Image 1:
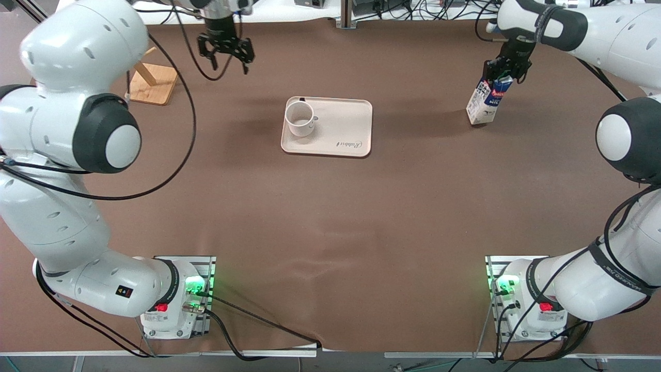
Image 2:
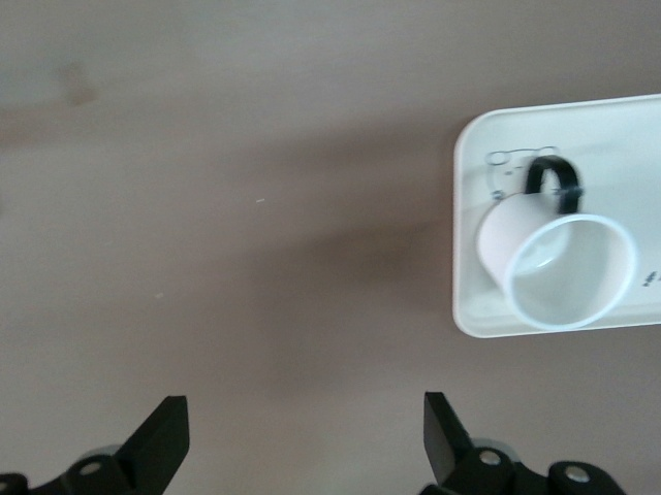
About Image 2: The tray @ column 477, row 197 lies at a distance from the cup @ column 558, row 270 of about 0.114 m.
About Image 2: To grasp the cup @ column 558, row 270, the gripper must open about 0.082 m.
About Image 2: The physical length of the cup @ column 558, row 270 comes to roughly 0.119 m.
